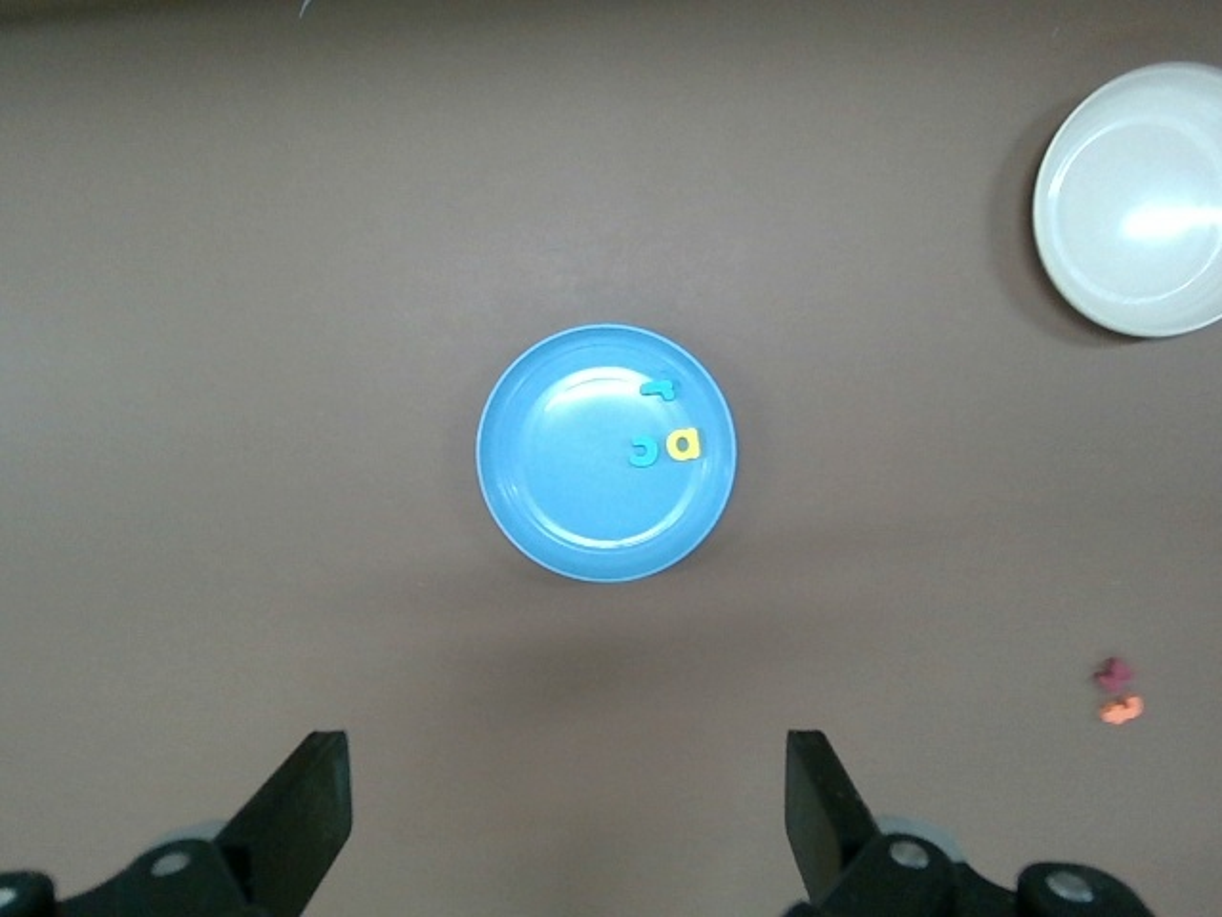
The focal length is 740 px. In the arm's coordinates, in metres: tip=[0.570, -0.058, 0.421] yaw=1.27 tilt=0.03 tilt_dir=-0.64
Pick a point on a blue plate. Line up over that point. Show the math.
Blue plate: pixel (604, 447)
Where the gripper would land: (610, 481)
Gap right in the image: about -0.004 m
Gap up in the image: about 0.027 m
Image right, in the arm's axes = (cos(yaw), sin(yaw)) = (cos(1.27), sin(1.27)) = (0.296, 0.955)
Image up, in the arm's axes = (-sin(yaw), cos(yaw)) = (-0.955, 0.296)
Move = gap right * image right + gap up * image up = -0.004 * (0.296, 0.955) + 0.027 * (-0.955, 0.296) = (-0.027, 0.004) m
Goal = tip + move = (0.570, -0.058) + (-0.027, 0.004) = (0.543, -0.054) m
Length of the move = sqrt((-0.027)^2 + 0.004^2) = 0.027 m
Already lined up (within 0.02 m)? 0.027 >= 0.02, so no
